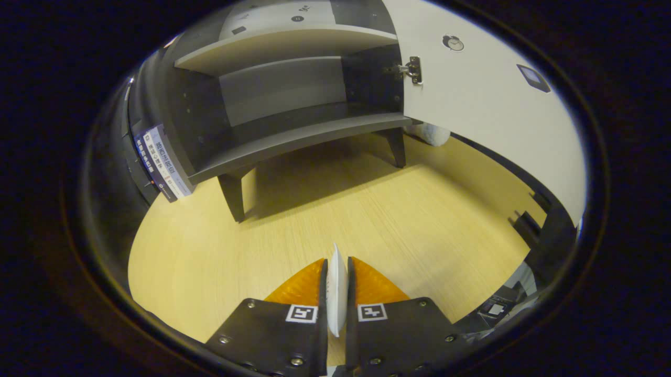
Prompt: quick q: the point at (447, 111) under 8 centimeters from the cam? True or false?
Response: false

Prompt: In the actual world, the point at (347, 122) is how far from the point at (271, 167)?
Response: Looks like 234 millimeters.

